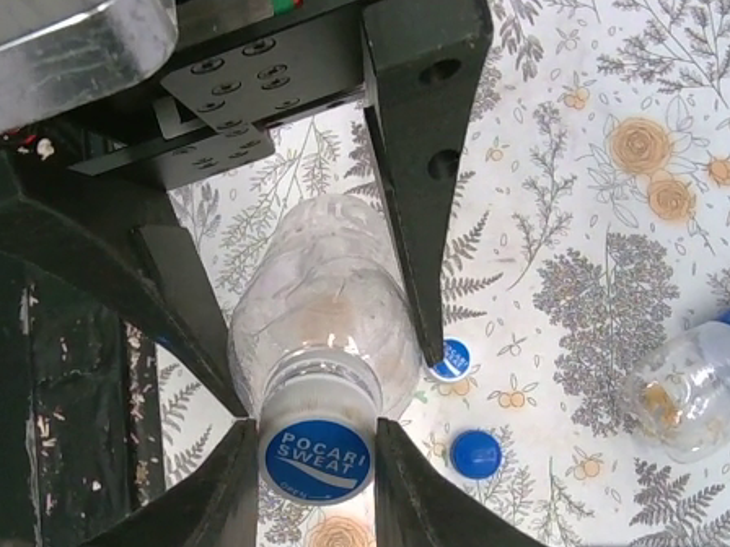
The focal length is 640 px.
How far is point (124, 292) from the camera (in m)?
0.17
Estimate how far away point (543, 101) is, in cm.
42.9
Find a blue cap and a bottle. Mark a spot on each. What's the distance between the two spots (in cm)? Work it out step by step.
Blue cap: at (476, 453), depth ≈ 39.1 cm
Bottle: at (323, 352), depth ≈ 16.8 cm
Gap in the image plane ≈ 11.2 cm
Depth gap = 39.1 - 16.8 = 22.3 cm
Total distance = √(gap in the image plane² + depth gap²) = √(11.2² + 22.3²) = 25.0 cm
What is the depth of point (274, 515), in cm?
40.8
